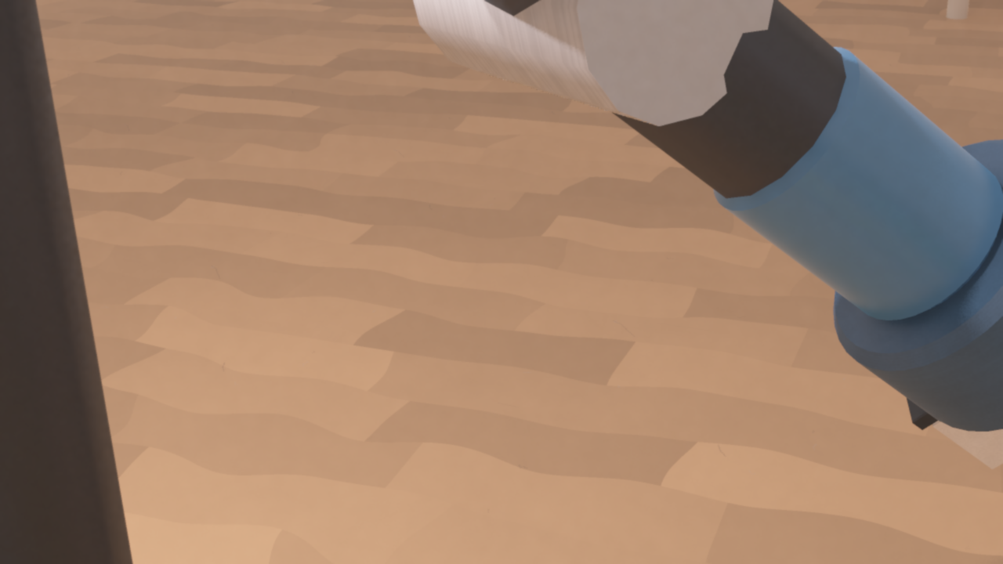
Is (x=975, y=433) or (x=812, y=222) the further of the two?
(x=975, y=433)

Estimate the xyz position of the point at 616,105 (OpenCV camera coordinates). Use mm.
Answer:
(27, -42, 298)

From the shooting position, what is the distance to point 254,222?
105.3cm

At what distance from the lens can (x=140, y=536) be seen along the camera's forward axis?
0.628 meters

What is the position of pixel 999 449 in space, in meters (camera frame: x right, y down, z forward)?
(0.165, 0.056, 0.416)

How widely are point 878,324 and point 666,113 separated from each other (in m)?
0.113

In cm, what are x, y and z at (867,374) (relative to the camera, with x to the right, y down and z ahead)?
(22.5, 5.7, 77.1)

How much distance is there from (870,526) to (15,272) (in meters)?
0.550

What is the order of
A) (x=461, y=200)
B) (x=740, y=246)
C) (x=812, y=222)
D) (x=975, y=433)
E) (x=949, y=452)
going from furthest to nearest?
(x=461, y=200) > (x=740, y=246) > (x=949, y=452) > (x=975, y=433) > (x=812, y=222)

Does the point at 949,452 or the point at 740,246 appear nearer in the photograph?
the point at 949,452

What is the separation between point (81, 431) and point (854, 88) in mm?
240

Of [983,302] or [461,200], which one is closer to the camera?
[983,302]

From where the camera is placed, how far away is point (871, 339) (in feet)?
1.231

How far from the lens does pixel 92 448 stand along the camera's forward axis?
0.514 feet

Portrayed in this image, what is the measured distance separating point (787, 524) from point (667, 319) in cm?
25.0

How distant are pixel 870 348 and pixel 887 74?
1181mm

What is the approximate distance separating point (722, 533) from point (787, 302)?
0.292 m

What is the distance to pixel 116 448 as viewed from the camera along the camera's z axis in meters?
0.709

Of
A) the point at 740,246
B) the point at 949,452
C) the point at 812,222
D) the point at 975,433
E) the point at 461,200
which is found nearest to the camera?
the point at 812,222

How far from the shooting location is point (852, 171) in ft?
1.088

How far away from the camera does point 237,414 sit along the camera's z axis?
0.743 m

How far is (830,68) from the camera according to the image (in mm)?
331

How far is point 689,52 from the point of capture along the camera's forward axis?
1.008ft
